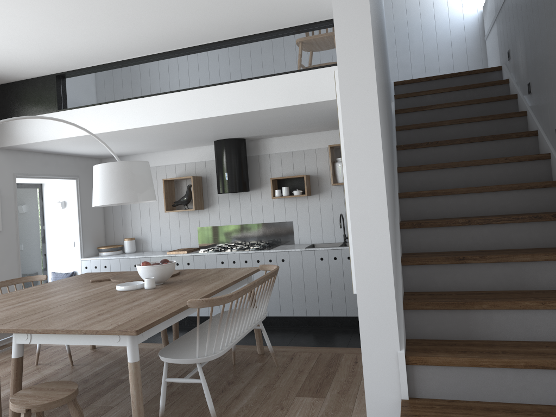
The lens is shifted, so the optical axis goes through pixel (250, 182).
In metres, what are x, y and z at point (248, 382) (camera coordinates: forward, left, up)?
(3.56, 0.01, -1.48)

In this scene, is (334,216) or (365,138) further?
(334,216)

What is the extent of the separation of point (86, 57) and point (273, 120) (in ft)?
6.36

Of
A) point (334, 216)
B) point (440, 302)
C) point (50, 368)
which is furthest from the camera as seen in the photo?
point (334, 216)

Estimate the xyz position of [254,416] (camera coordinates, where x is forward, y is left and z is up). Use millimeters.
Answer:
(2986, -30, -1456)

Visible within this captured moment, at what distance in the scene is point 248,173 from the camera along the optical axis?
20.8ft

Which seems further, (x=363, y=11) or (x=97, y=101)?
(x=97, y=101)

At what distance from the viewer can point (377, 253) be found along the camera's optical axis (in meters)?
2.25

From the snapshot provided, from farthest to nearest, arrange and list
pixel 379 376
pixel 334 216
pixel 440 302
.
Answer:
1. pixel 334 216
2. pixel 440 302
3. pixel 379 376

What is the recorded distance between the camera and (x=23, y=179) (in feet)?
19.4

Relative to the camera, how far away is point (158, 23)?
3916 mm

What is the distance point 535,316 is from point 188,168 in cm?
495

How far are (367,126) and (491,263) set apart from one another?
3.57 feet

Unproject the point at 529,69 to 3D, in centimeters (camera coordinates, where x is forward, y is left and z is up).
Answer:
(366, -213, 86)

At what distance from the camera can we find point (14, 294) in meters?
3.81

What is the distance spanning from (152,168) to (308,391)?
4.27 metres

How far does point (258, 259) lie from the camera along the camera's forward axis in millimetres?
5692

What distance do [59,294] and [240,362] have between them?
1559mm

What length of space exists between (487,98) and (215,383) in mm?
3232

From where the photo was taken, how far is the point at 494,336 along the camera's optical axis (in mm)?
2355

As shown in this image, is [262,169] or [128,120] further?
[262,169]

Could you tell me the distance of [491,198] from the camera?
10.2ft

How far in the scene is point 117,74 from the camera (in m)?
4.89
